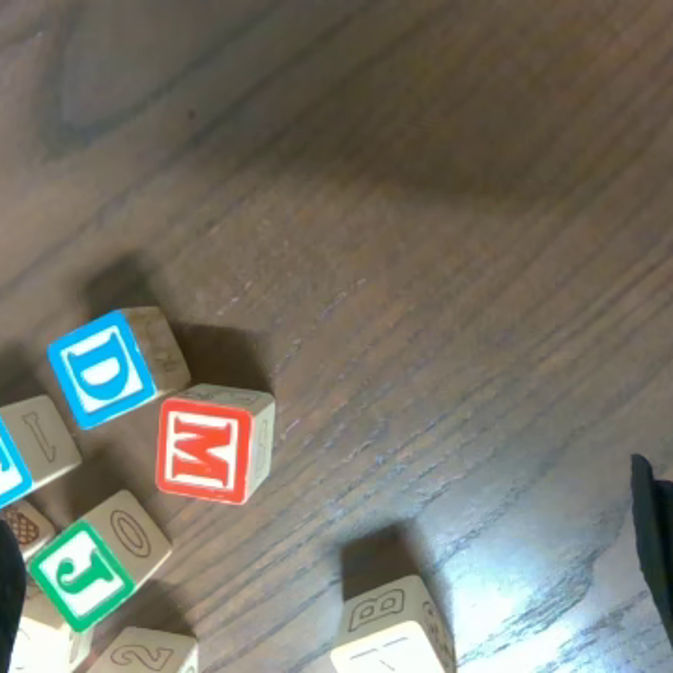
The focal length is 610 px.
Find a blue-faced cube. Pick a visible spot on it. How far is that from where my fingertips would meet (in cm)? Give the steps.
Where the fingertips would meet: at (308, 556), depth ≈ 9.5 cm
Blue-faced cube: at (118, 363), depth ≈ 19.2 cm
Forward = object depth - fingertip depth = 19.2 - 9.5 = 9.7 cm
Right of the fingertips ≈ -6.0 cm
Down from the fingertips ≈ -2.5 cm
Straight-line distance = sqrt(forward^2 + right^2 + down^2) = sqrt(9.7^2 + (-6.0)^2 + (-2.5)^2) = 11.7 cm
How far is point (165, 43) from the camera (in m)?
0.212
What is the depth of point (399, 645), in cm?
18.1
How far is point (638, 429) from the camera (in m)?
0.191
